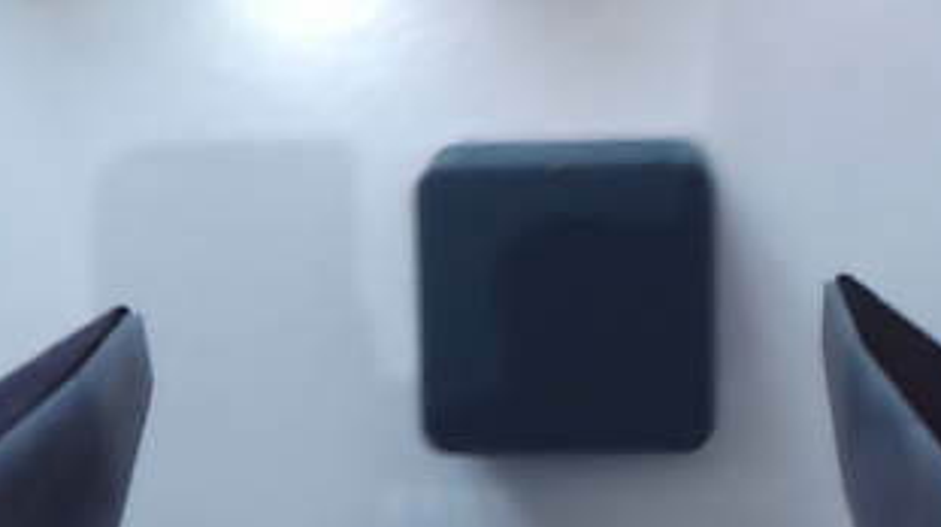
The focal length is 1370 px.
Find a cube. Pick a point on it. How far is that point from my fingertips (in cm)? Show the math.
Where the fingertips would meet: pixel (479, 331), depth ≈ 13.7 cm
Cube: pixel (561, 249), depth ≈ 14.8 cm
Forward = object depth - fingertip depth = 14.8 - 13.7 = 1.1 cm
Right of the fingertips ≈ 0.8 cm
Down from the fingertips ≈ -0.7 cm
Total distance = √(forward² + right² + down²) = √(1.1² + 0.8² + (-0.7)²) = 1.5 cm
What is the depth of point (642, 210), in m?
0.146
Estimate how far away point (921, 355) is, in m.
0.117
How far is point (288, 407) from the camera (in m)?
0.174
